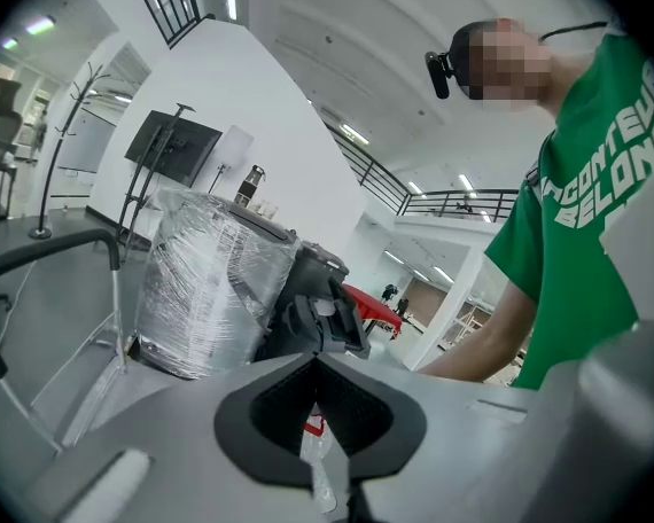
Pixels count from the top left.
<question>From this vantage point, how far off is the spot at x=210, y=210? In metres, please.</question>
<answer>0.59 m</answer>
<question>Compared to the spot at x=257, y=147, how much farther from the lens is the spot at x=341, y=115? In metres, please.</question>
<answer>4.01 m</answer>
<question>Does the camera see the spot at x=302, y=270 at a greater distance than the spot at x=431, y=231?</question>
<answer>No</answer>
<question>What's the depth to the spot at x=281, y=134? In metres, please.</question>
<answer>1.92 m</answer>
<question>How far is the spot at x=399, y=150 from where the picture was taken? In metres, please.</question>
<answer>6.14 m</answer>
